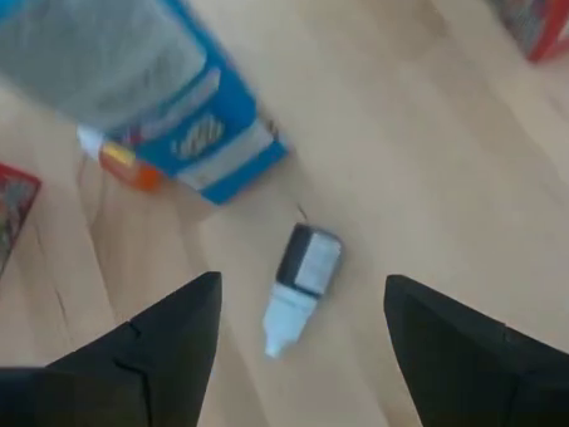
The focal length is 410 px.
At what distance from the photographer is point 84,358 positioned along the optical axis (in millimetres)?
61

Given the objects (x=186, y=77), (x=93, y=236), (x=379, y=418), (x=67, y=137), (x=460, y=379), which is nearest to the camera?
(x=460, y=379)

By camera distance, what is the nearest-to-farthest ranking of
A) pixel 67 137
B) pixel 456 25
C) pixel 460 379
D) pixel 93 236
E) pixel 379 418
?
pixel 460 379
pixel 379 418
pixel 456 25
pixel 93 236
pixel 67 137

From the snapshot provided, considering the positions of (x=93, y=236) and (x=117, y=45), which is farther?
(x=93, y=236)

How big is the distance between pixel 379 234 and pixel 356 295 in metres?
0.025

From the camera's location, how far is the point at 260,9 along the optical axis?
20.0cm

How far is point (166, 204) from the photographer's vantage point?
0.187m

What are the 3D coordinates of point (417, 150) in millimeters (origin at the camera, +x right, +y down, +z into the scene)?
(52, -25, 161)

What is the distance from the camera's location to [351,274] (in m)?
0.156

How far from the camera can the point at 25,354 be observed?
18.9 cm

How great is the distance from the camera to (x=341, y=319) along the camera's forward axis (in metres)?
0.153

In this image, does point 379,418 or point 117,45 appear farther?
point 379,418

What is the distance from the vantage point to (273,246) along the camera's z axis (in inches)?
6.61

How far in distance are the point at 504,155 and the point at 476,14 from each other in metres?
0.062

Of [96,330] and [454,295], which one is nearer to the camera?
[454,295]

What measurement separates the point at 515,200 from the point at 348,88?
7.9cm

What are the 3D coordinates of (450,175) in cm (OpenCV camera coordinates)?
(6.2, -1.4, 15.5)

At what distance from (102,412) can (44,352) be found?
6.76 inches

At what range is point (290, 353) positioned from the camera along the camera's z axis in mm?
155

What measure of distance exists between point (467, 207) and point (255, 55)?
11.7cm

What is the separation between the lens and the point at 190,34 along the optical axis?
10.0 centimetres

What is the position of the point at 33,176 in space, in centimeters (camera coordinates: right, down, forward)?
(-13.1, -1.9, 20.7)

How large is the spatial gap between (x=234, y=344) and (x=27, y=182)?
13.8 centimetres
